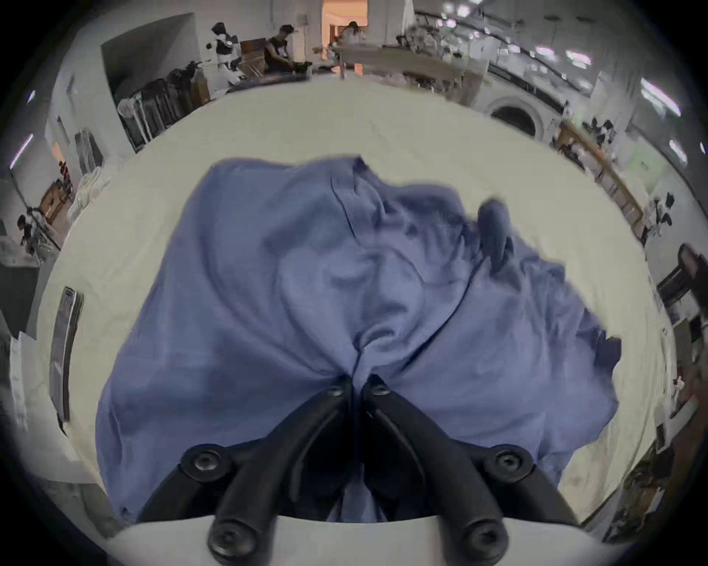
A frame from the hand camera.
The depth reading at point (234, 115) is 307 mm.
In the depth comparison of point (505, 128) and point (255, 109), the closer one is point (255, 109).
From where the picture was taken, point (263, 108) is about 319 mm away.
